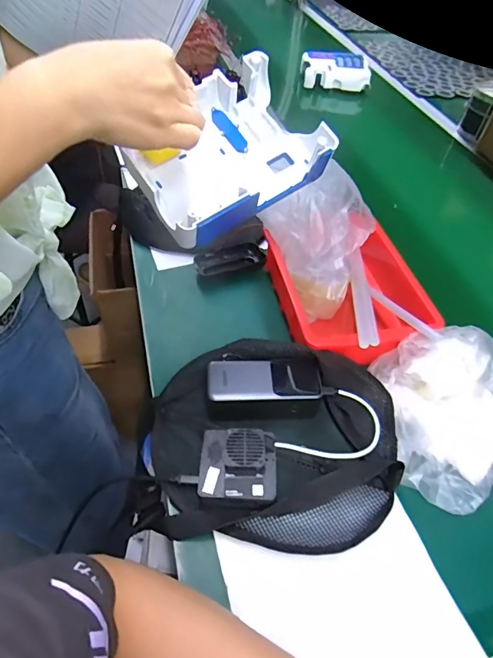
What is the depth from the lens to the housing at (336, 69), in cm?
117.5
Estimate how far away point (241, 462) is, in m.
0.419
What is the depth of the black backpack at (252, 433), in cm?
46.8
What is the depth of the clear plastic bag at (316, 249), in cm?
55.5
